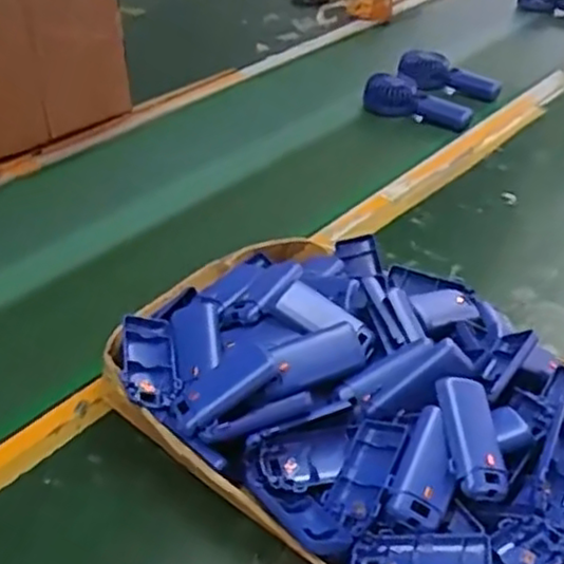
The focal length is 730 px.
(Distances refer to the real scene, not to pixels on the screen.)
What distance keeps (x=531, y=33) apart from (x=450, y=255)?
3.137 ft

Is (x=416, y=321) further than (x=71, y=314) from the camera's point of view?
No

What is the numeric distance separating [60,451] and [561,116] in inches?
38.88

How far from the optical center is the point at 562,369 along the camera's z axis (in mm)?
682

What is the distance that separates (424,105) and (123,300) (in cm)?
65.0

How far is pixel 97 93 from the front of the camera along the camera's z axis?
3.735 feet

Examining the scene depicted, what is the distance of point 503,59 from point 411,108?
16.55 inches

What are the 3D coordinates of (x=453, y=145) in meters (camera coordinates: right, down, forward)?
(0.255, -0.203, 1.132)

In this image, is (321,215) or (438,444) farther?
(321,215)

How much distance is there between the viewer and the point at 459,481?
20.74 inches

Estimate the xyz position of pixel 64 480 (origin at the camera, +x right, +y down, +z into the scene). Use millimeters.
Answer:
(-182, 166, 596)

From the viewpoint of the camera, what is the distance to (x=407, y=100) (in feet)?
3.982

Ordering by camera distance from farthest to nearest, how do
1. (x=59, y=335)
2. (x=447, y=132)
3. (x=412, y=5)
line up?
(x=412, y=5) > (x=447, y=132) > (x=59, y=335)

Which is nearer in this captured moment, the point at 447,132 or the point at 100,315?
the point at 100,315

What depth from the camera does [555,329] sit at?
801 millimetres

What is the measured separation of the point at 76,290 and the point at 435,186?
0.514 m

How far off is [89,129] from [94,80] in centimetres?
7.2

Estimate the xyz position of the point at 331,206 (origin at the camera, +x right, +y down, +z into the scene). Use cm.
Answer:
(6.6, -10.1, 100.9)

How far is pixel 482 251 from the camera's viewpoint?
0.915m

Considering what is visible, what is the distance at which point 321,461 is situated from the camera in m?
0.586

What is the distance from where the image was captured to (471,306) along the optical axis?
0.734 m

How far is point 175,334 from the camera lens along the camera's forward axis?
2.148ft

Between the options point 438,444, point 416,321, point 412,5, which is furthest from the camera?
point 412,5
